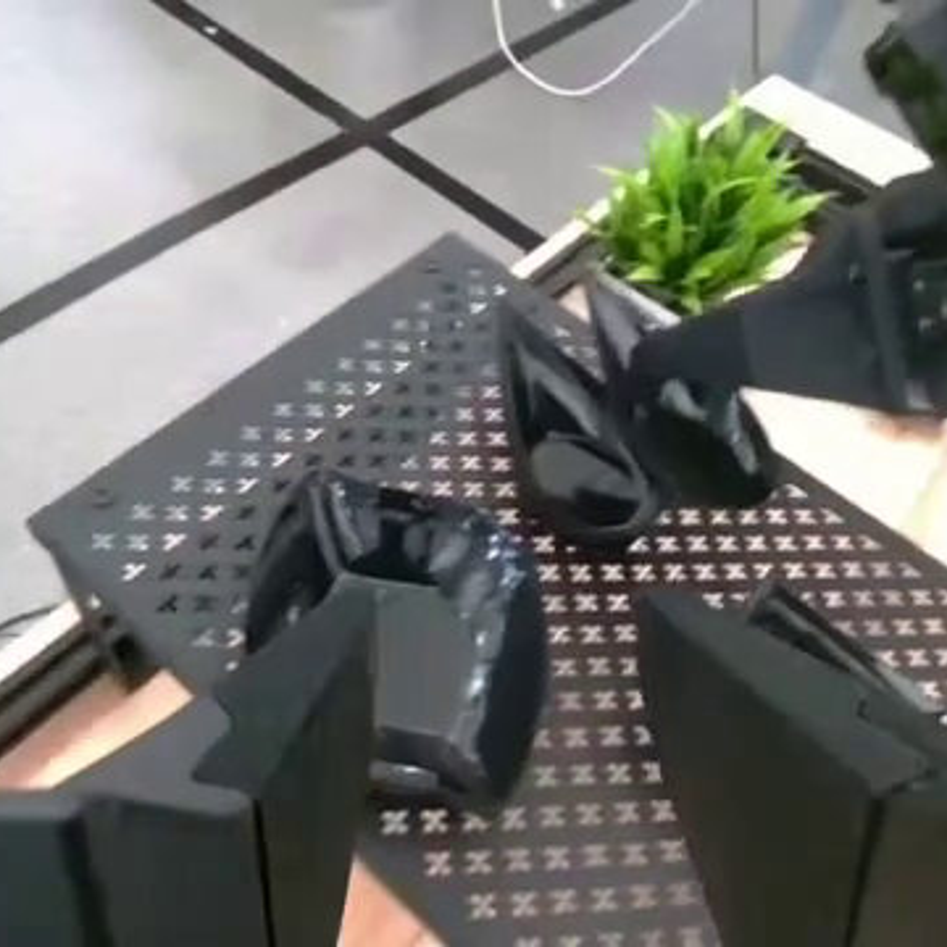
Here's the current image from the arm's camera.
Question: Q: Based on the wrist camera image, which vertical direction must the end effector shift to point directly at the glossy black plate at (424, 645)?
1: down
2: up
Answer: 1

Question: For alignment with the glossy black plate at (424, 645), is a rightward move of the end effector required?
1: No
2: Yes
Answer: 1

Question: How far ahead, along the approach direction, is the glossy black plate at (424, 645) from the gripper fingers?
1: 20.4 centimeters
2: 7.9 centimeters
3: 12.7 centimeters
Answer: 3

